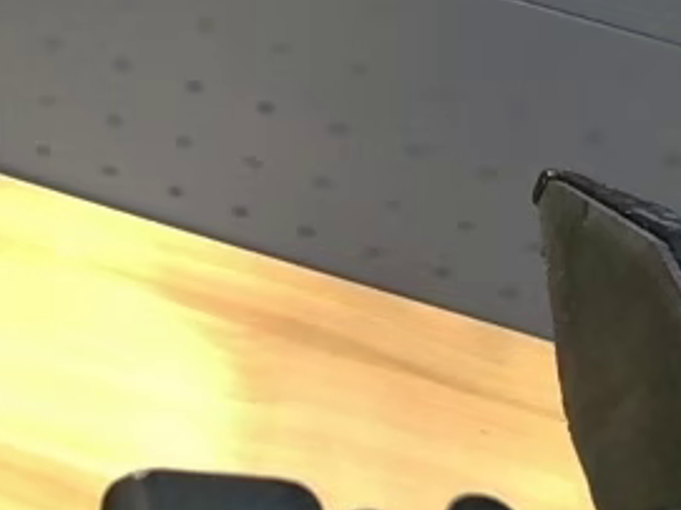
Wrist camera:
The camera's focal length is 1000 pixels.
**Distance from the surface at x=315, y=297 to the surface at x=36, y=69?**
12.2 cm

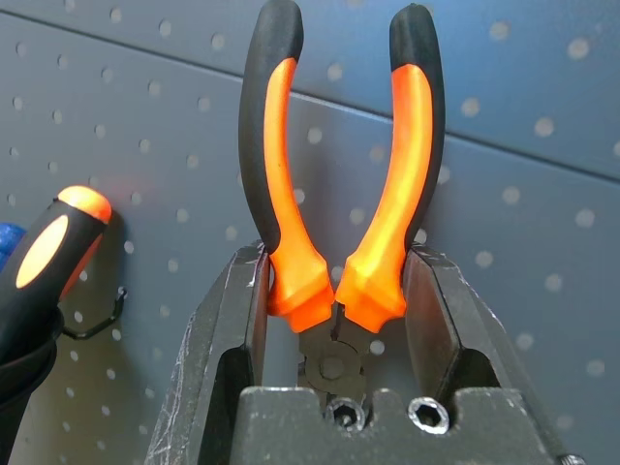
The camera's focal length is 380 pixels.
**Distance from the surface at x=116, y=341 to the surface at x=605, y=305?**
22.7 cm

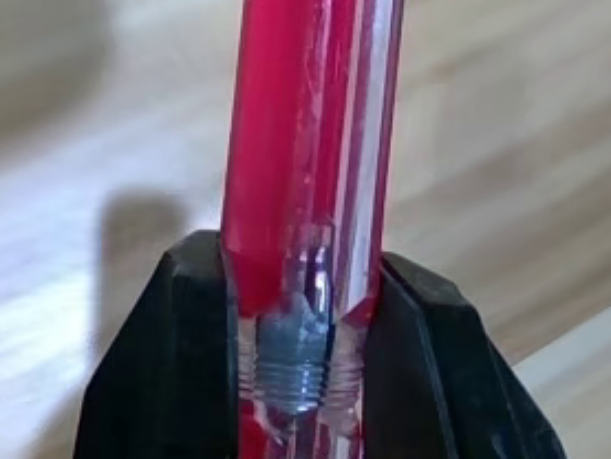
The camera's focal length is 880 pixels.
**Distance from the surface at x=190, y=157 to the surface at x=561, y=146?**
11.3 cm

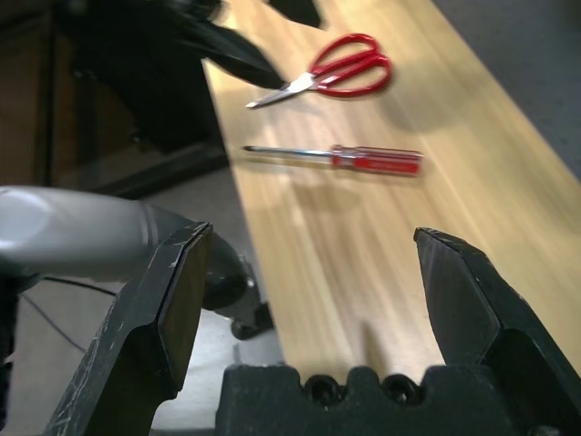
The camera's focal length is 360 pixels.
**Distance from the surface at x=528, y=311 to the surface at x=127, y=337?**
8.9 cm

